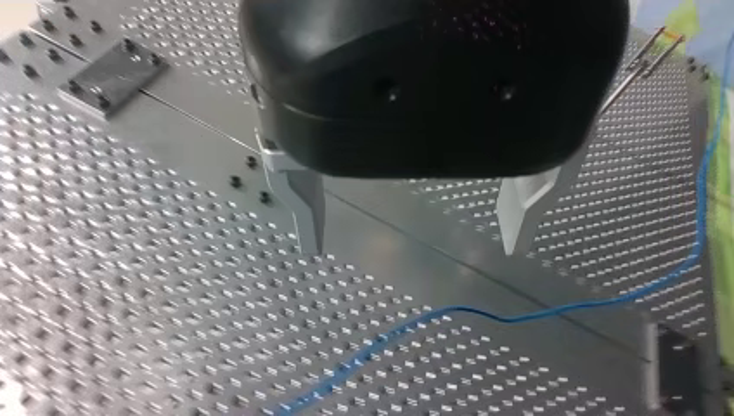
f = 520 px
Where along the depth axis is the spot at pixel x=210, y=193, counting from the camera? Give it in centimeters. Approximately 47.9cm.
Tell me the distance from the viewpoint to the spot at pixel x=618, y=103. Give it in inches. The spot at pixel x=618, y=103 sits about 31.8in away.
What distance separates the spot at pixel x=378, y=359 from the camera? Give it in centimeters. I'd estimate 44.0cm.
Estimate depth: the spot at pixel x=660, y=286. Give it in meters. It's 0.603m away.
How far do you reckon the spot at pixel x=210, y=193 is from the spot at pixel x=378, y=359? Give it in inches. It comes to 8.3in.
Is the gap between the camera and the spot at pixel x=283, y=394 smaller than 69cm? yes
